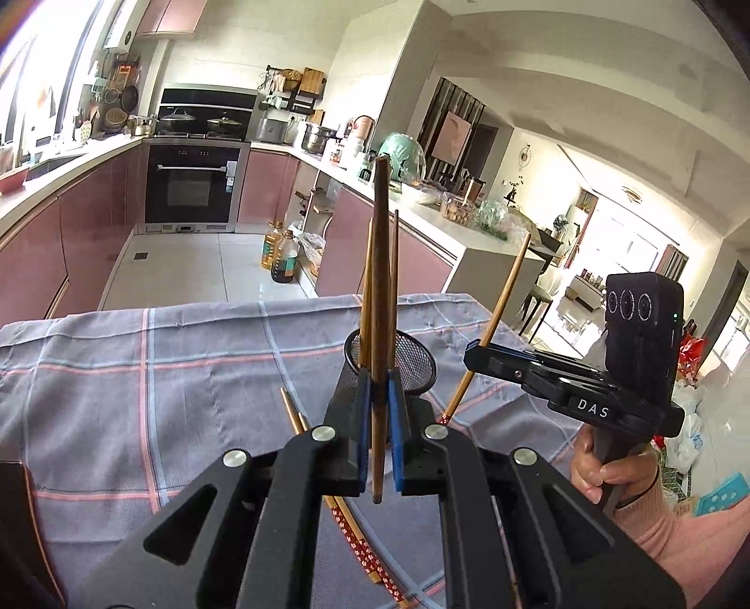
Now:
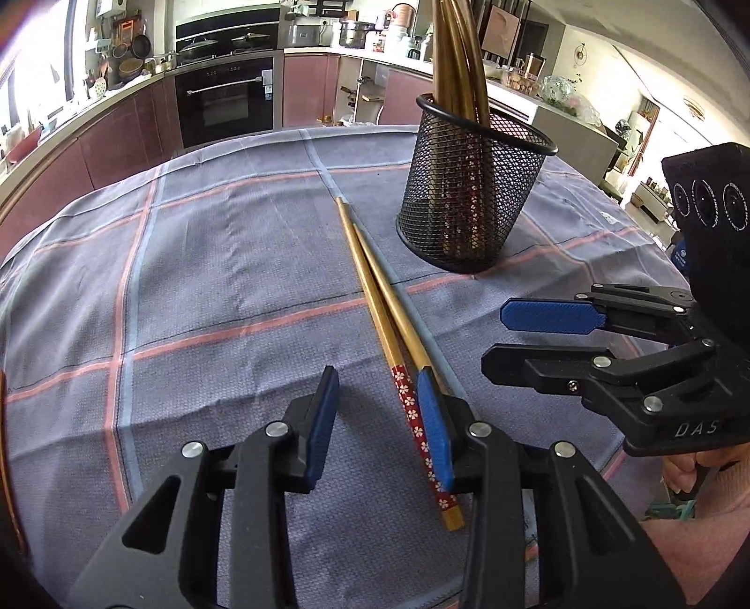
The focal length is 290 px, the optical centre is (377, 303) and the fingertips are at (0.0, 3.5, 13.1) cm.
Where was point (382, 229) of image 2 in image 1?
[318, 415]
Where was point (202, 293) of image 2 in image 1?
[207, 457]
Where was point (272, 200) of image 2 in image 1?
[242, 383]
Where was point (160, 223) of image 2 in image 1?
[159, 384]
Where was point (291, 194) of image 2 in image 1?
[255, 379]
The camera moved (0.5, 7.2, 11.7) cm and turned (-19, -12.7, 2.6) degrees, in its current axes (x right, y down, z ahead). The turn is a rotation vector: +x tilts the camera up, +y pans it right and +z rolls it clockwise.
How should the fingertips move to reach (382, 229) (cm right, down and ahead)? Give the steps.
Same point in image 1: (318, 415)
Lens distortion: too large to triangulate
Depth: about 20.4 cm
Right of the camera = (x - centre x) * depth / focal length = (382 - 377) * 20.4 / 290 = 0.4 cm
Down from the camera = (y - centre y) * depth / focal length = (229 - 303) * 20.4 / 290 = -5.2 cm
Offset = (right, down, depth) - fingertips = (0.4, -5.2, 20.4) - (0.0, 3.5, 13.1) = (0.4, -8.7, 7.3) cm
Would the fingertips close on that exact spot? no
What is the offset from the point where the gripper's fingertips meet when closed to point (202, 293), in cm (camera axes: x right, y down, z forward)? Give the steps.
Same point in image 1: (207, 457)
Lens distortion: too large to triangulate
Depth: about 14.6 cm
Right of the camera: about -10.2 cm
Down from the camera: about -0.5 cm
Offset = (right, down, depth) - fingertips = (-10.2, -0.5, 14.6) - (0.0, 3.5, 13.1) = (-10.2, -4.0, 1.5) cm
Would the fingertips close on that exact spot? no
